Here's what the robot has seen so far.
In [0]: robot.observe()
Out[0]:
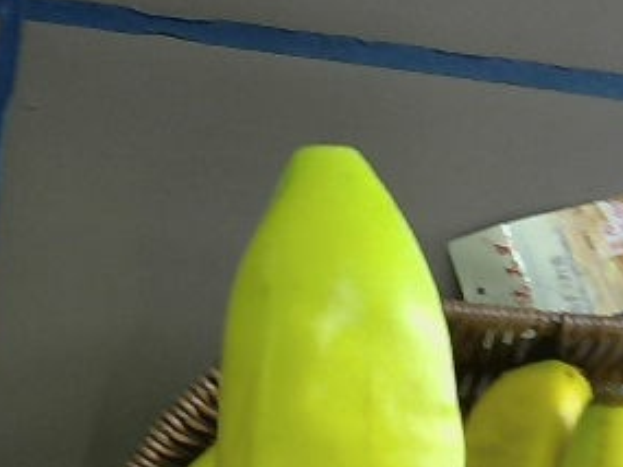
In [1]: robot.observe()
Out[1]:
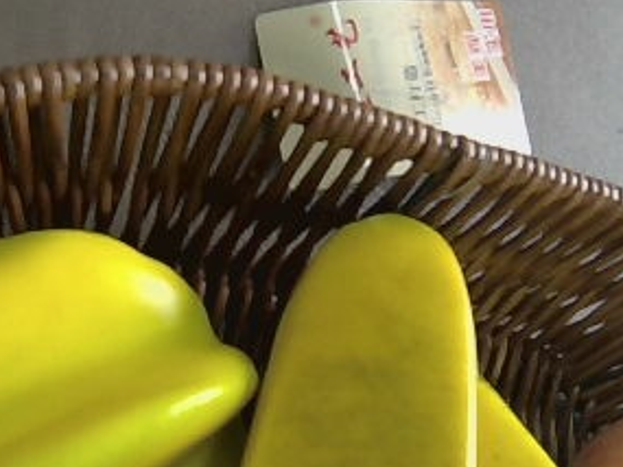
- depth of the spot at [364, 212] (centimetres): 21.0
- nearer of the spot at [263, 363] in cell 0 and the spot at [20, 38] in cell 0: spot at [263, 363] in cell 0
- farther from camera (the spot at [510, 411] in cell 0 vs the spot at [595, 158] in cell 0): spot at [595, 158] in cell 0
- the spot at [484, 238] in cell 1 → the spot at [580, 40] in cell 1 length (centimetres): 8.3
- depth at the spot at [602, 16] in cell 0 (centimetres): 40.1
